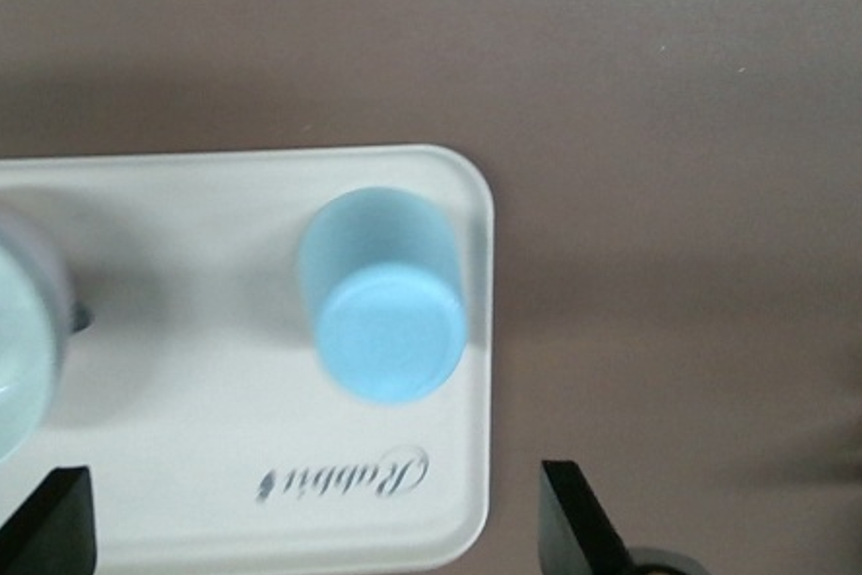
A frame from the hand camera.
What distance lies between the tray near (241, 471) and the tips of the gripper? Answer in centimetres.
about 23.0 cm
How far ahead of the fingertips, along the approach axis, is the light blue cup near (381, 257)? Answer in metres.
about 0.109 m
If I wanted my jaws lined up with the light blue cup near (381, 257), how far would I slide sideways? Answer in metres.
right by 0.015 m
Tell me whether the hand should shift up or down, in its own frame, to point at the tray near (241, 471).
down
